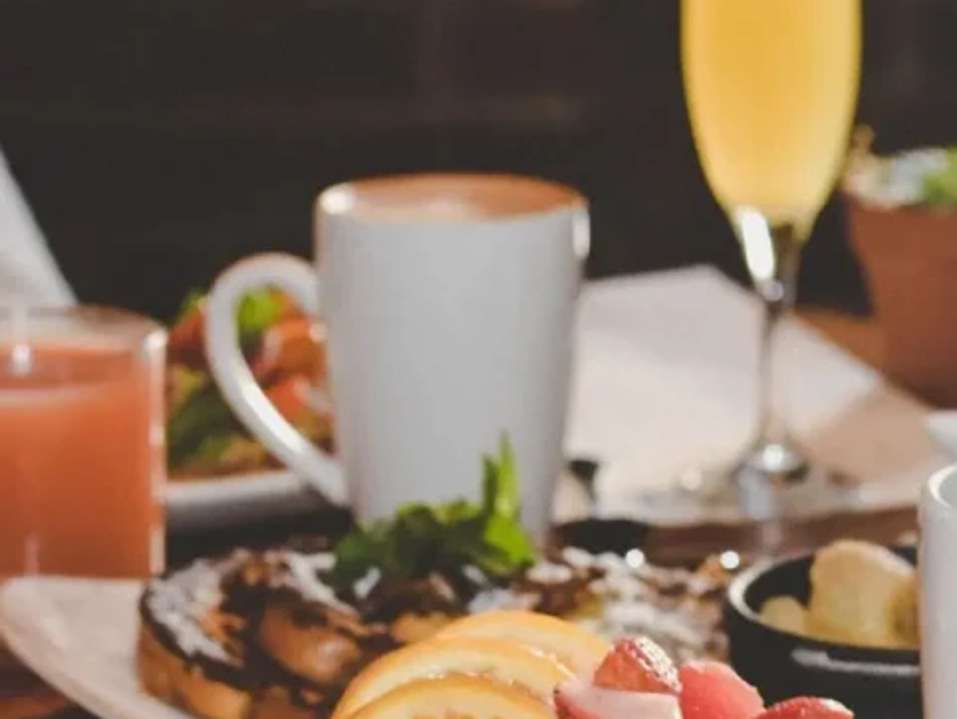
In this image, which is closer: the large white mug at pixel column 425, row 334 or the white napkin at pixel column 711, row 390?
large white mug
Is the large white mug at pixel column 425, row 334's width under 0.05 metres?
Nope.
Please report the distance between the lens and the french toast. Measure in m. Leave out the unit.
0.98
